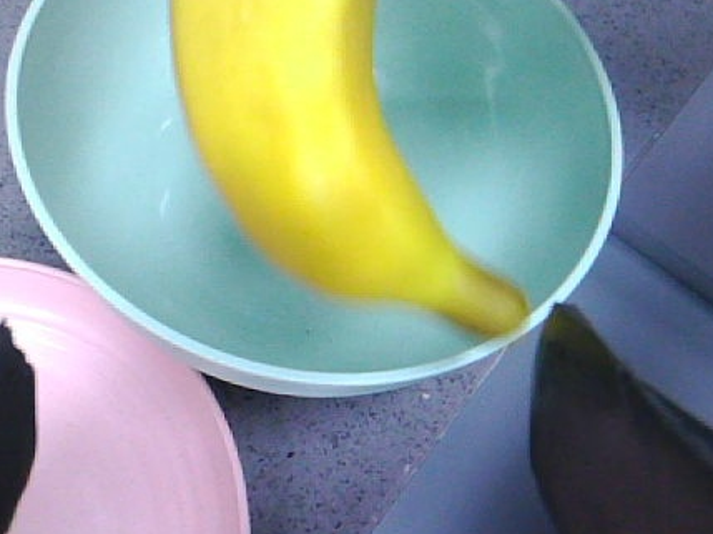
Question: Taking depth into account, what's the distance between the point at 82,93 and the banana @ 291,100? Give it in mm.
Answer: 157 mm

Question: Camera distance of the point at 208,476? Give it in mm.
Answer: 274 mm

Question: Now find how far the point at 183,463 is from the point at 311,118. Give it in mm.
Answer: 165 mm

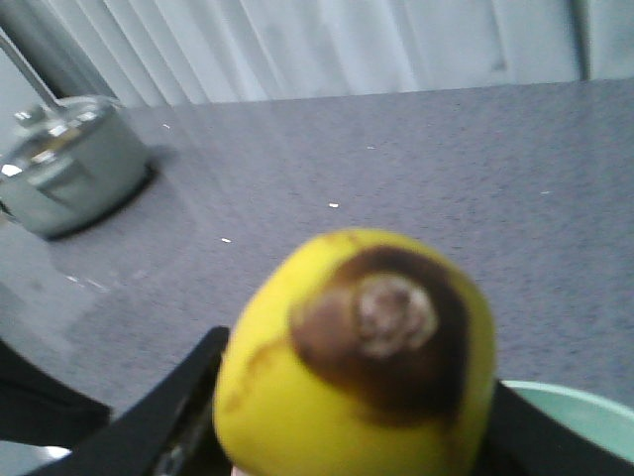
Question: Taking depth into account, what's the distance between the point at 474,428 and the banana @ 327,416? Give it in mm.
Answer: 22 mm

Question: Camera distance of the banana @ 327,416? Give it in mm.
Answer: 64 mm

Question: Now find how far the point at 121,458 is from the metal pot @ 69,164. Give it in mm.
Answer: 809 mm

